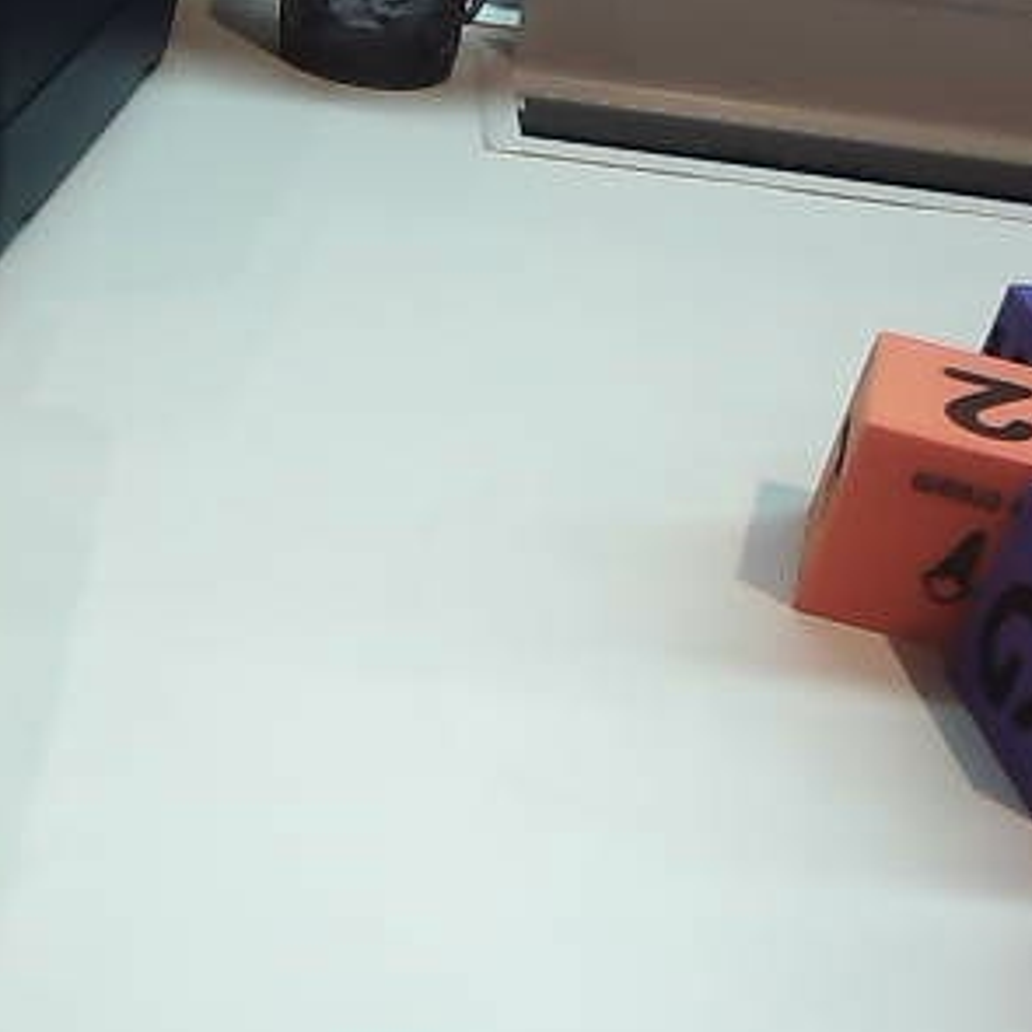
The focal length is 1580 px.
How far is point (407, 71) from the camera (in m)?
0.639
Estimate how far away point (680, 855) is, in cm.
30.4
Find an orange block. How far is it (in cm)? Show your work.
Location: (953, 428)
Edge pixels: (918, 637), (993, 357)
Size in the image = √((993 − 918)² + (637 − 357)²) = 290 px
Physical size ≈ 6.8 cm
Distance from the camera = focal length × physical size / size in the image = 1580 × 6.8 / 290 = 37.0 cm
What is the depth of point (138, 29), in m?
0.570
